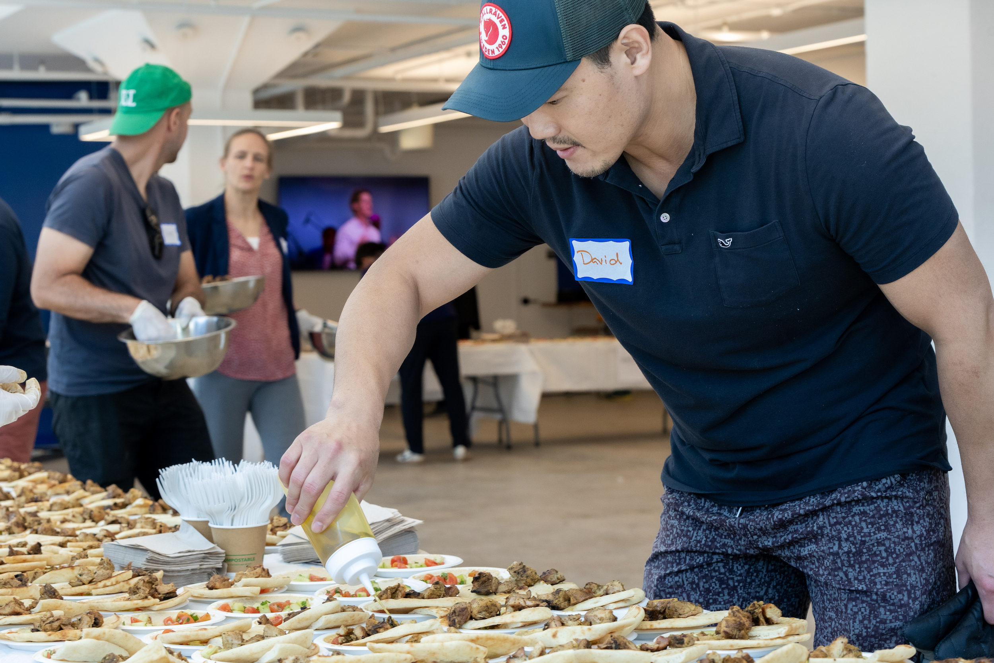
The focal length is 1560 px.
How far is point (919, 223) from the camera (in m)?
2.233
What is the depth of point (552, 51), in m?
2.211
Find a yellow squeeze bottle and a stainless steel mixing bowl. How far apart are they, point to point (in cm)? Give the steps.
Yellow squeeze bottle: at (345, 544), depth: about 224.8 cm
Stainless steel mixing bowl: at (183, 348), depth: about 375.3 cm
Gap in the image plane: about 59.9 cm
Depth gap = 375.3 - 224.8 = 150.5 cm
Total distance = sqrt(gap in the image plane^2 + depth gap^2) = sqrt(59.9^2 + 150.5^2) = 162.0 cm
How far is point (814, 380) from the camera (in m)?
2.437
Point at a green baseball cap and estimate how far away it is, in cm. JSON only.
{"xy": [147, 98], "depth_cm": 419.4}
